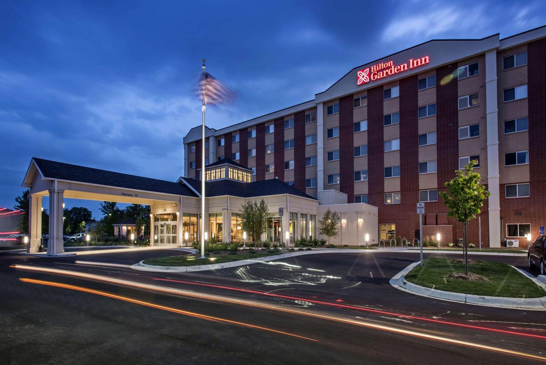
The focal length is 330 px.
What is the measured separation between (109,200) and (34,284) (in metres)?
23.5

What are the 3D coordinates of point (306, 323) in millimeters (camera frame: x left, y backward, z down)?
(-749, -7273, 3103)

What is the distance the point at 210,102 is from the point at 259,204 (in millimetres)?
14867

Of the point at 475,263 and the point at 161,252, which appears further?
the point at 161,252

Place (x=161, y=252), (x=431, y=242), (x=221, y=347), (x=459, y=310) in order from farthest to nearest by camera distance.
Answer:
(x=431, y=242) → (x=161, y=252) → (x=459, y=310) → (x=221, y=347)

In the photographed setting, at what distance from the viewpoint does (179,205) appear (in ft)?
111

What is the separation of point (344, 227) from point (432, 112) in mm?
15901

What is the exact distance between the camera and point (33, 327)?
22.9ft

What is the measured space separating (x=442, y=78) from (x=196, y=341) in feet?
125

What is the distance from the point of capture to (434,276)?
1313 centimetres

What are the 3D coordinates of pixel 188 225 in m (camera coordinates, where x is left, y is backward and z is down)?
(8.94, -35.06, 4.52)

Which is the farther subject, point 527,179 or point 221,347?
point 527,179

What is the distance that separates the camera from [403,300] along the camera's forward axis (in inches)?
386

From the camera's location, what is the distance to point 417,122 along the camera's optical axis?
3678cm

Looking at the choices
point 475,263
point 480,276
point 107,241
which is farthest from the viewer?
point 107,241

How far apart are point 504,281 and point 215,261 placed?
13.5m

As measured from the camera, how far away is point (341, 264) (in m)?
18.1

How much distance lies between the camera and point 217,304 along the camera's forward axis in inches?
358

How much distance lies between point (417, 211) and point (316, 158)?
29.7 meters

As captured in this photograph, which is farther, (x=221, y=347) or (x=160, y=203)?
(x=160, y=203)

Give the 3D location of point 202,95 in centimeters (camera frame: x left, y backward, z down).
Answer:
(446, -2094, -554)

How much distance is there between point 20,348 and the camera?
18.8 ft

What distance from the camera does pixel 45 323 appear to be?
287 inches
